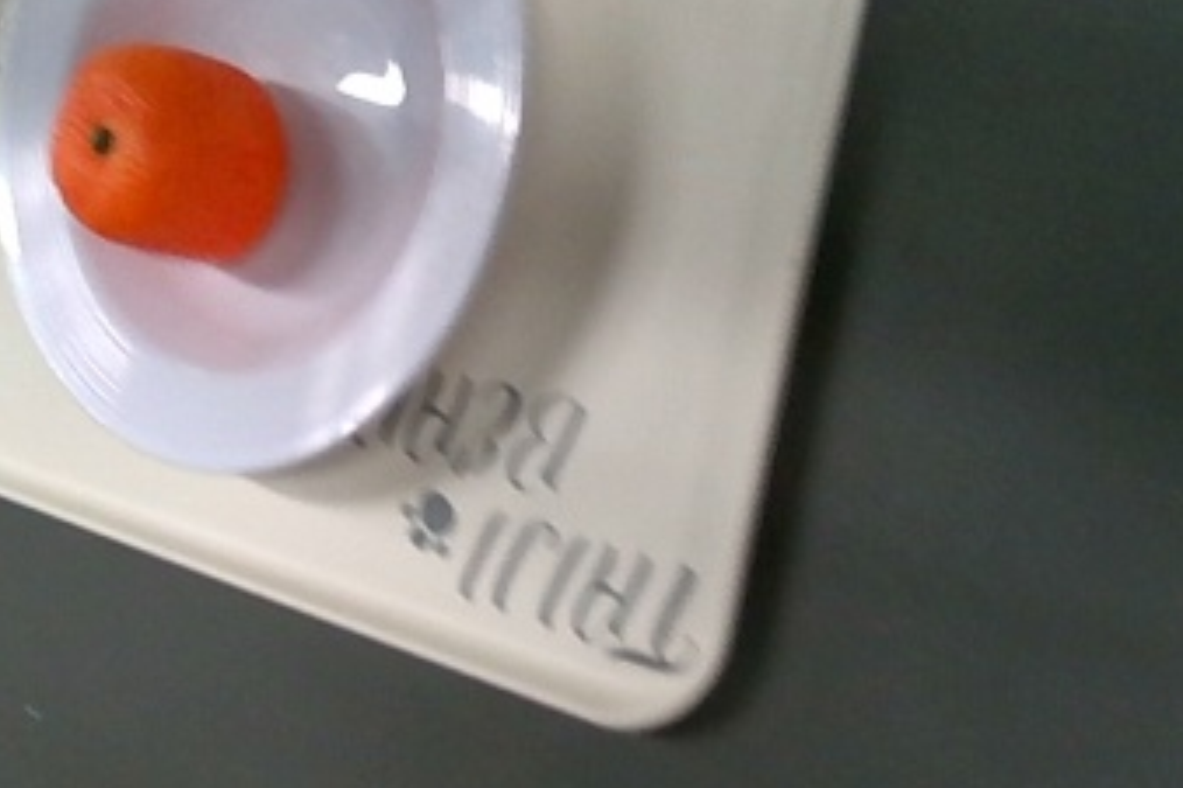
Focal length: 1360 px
the orange @ (169, 155) depth (from camera) - 409 mm
width of the orange @ (169, 155) - 71 mm
